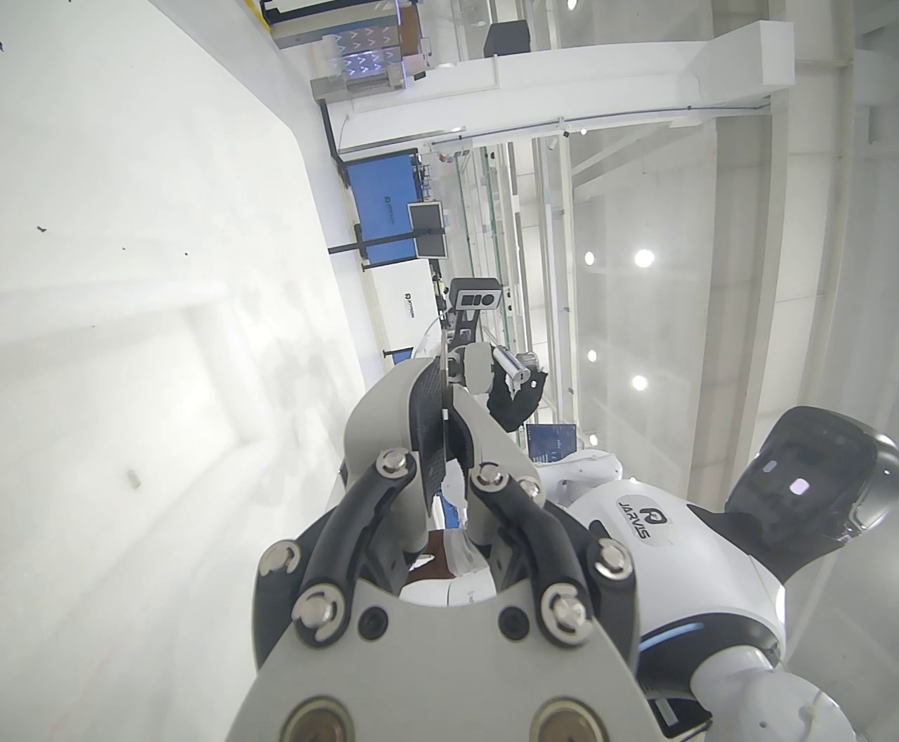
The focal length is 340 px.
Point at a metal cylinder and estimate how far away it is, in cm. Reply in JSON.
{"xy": [513, 367], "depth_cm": 32.4}
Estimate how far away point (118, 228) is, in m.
0.22
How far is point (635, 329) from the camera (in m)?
4.76
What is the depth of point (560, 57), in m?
3.37
